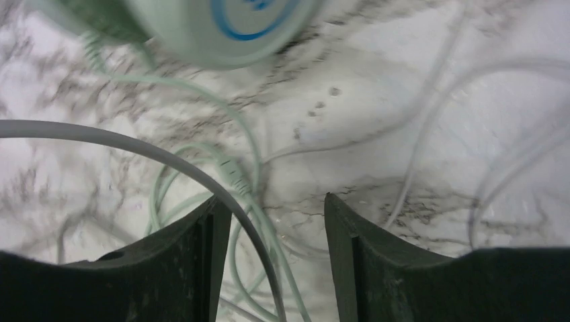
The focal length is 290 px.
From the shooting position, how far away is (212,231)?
0.11 metres

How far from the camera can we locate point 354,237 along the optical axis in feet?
0.29

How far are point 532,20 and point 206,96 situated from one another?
19.1 centimetres

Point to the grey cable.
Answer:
(100,137)

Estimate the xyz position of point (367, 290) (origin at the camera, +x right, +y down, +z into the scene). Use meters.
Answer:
(0.020, 0.031, 0.070)

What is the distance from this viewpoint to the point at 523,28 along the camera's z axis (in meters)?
0.14

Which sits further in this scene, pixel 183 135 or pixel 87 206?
pixel 87 206

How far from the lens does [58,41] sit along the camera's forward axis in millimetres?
271

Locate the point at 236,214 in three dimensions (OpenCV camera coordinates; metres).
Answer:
(-0.036, 0.037, 0.211)

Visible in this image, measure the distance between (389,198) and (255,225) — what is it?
0.315ft

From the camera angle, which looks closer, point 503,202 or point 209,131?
point 503,202

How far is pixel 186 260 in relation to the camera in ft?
0.28

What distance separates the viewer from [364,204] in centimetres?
17.7

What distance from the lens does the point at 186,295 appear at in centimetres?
8.6

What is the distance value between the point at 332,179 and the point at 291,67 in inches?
2.97

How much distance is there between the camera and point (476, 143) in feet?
0.49

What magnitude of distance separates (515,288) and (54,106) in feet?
1.21

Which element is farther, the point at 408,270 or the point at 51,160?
the point at 51,160
